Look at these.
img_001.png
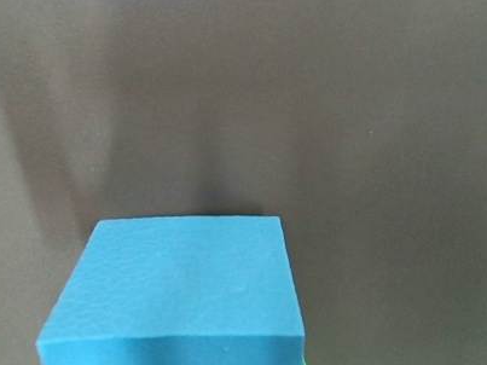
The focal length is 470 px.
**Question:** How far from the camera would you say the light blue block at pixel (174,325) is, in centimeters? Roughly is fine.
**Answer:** 10

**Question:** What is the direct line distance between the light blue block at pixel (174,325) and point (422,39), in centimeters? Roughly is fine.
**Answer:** 11

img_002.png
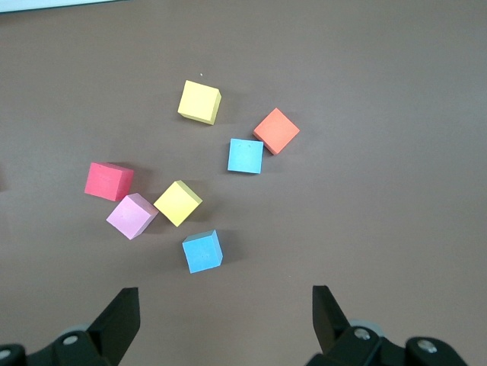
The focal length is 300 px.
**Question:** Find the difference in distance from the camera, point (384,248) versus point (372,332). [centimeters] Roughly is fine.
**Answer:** 51

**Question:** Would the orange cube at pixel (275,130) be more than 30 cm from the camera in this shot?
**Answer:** Yes

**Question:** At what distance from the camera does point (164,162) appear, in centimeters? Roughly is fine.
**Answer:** 61

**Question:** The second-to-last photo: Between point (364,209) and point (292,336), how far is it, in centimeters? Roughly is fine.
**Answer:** 7

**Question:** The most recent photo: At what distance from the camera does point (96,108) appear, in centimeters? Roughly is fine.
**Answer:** 60

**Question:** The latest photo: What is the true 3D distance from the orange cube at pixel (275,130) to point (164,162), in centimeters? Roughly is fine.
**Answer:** 24

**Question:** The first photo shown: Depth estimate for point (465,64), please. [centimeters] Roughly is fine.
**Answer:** 14

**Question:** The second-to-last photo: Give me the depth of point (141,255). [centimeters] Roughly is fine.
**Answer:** 13

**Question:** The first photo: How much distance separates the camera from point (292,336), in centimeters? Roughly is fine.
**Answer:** 10

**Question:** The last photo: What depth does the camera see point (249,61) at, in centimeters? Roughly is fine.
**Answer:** 59

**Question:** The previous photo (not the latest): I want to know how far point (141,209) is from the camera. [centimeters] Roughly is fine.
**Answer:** 15

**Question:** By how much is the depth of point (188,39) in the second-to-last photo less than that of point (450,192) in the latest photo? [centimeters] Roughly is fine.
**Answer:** 47

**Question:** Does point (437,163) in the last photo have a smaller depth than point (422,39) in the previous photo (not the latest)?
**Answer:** No

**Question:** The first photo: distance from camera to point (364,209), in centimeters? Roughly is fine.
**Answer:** 16

